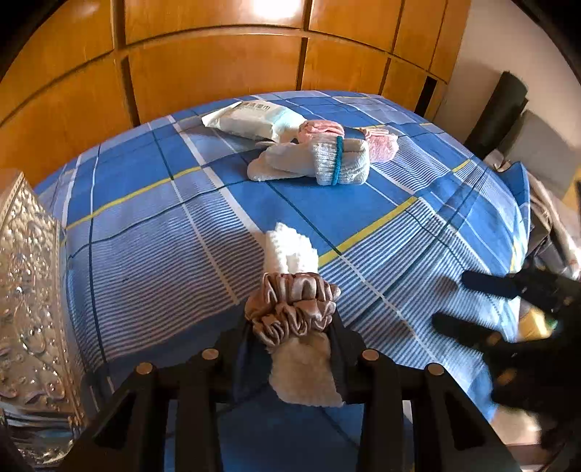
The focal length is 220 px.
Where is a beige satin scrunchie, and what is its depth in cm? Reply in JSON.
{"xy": [291, 312], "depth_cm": 9.2}
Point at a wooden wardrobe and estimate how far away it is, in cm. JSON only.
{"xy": [218, 73], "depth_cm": 31.5}
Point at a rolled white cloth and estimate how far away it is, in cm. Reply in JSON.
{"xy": [291, 254], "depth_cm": 12.8}
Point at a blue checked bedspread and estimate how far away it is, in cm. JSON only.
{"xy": [163, 272], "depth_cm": 13.5}
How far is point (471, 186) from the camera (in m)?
0.270
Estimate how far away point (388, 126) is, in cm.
35.2
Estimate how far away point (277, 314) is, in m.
0.093
